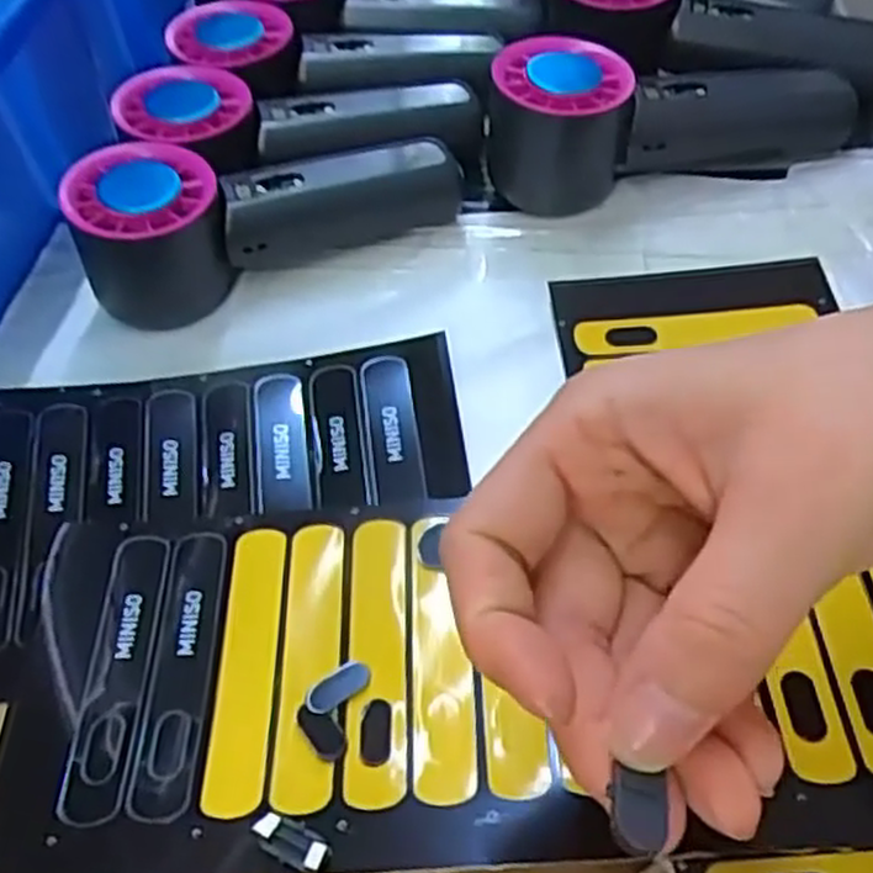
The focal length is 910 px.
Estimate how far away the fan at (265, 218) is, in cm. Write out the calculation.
Edge pixels: (61, 210), (459, 208)
True size ≈ 16.2 cm
Size in pixels = sqrt((459 - 61)^2 + (210 - 208)^2) = 398 px
Depth = focal length * true size / size in pixels = 910 * 16.2 / 398 = 37.0 cm
